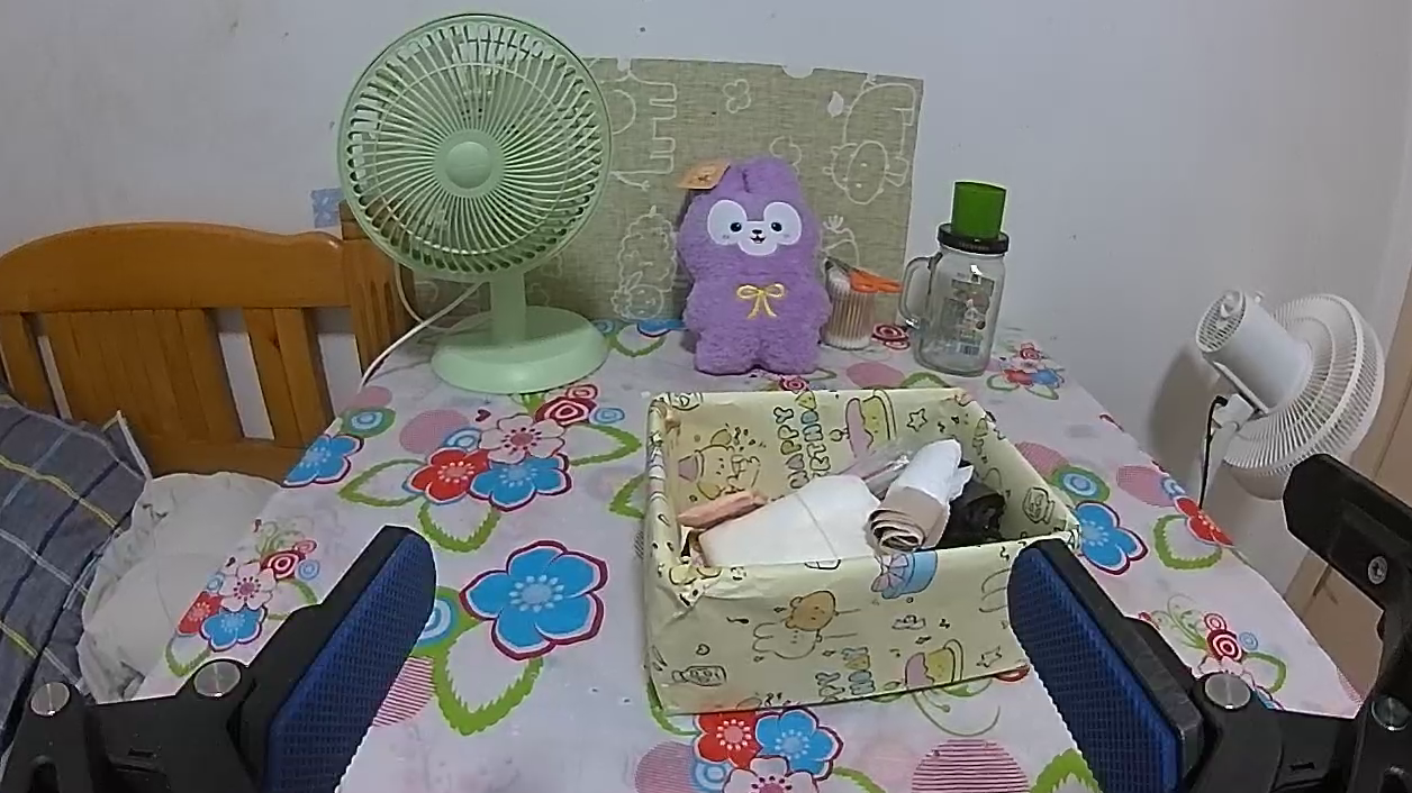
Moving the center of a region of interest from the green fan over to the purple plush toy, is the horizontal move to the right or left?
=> right
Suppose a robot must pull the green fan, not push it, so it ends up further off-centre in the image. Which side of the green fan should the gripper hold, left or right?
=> left
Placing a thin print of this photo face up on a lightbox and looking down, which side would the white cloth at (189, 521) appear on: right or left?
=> left
